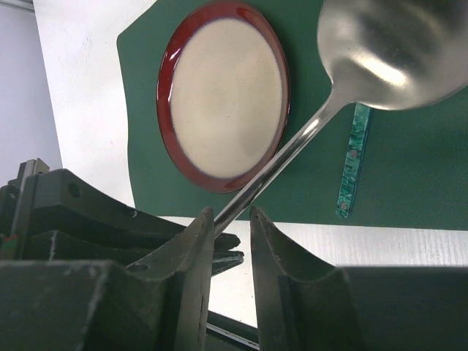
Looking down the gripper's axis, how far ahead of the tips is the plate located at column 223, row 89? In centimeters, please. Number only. 19.4
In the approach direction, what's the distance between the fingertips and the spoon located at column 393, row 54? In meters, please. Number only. 0.075
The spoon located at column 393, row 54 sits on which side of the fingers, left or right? right
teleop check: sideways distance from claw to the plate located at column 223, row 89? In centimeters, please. 1.1 left
